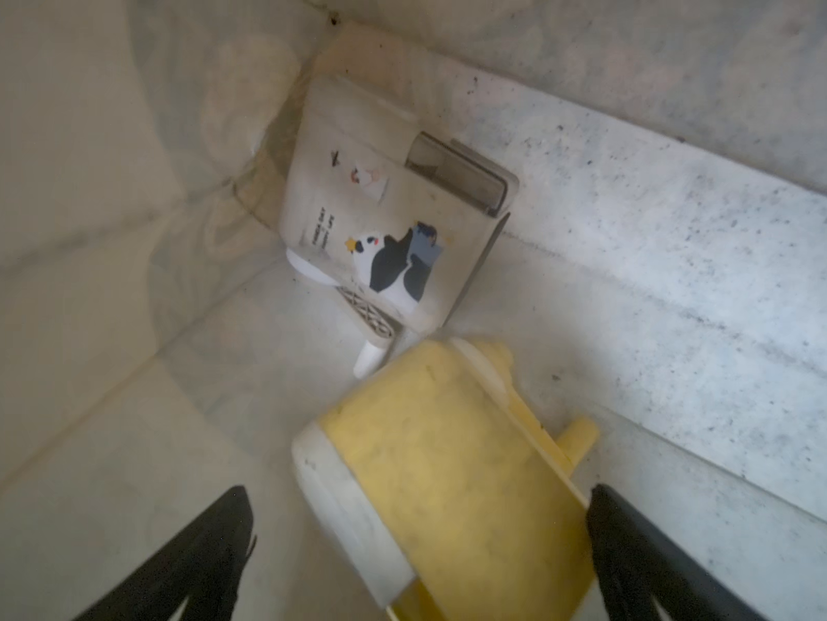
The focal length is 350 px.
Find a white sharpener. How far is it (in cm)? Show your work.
Location: (388, 216)
Endpoints: (286, 185), (466, 291)
Apparent span = √((466 - 286)² + (291 - 185)²) = 209 px
Physical span ≈ 8.0 cm
Distance from the camera = focal length · physical span / apparent span = 350 · 8.0 / 209 = 13.4 cm
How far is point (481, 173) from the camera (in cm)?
12.2
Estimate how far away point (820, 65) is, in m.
0.090
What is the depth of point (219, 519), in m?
0.082
